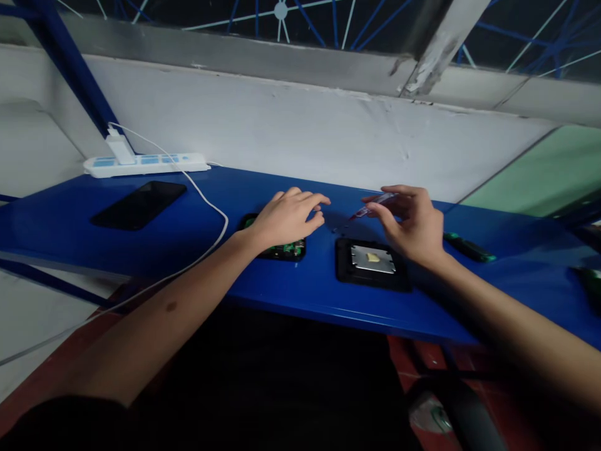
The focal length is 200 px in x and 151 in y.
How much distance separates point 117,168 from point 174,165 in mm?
110

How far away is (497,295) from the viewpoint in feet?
0.78

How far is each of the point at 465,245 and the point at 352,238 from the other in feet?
0.67

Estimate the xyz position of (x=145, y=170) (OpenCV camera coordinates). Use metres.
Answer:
(-0.341, -0.160, 0.404)

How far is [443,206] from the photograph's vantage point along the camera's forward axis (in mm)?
566

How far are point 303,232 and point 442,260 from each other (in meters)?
0.18

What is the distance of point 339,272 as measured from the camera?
11.37 inches

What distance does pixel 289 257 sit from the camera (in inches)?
11.45

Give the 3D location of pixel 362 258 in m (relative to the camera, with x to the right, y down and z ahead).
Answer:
(0.094, 0.067, 0.309)

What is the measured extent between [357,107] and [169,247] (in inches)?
18.17

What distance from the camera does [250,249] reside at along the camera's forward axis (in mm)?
238

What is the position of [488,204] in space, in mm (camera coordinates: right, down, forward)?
(472, -69, 528)

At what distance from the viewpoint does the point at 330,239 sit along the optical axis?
345 millimetres

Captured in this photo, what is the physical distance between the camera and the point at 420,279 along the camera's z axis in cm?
29.7

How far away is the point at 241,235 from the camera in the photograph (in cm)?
24.5

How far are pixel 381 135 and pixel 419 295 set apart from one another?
1.294ft

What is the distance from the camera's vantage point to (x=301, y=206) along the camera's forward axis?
266 mm
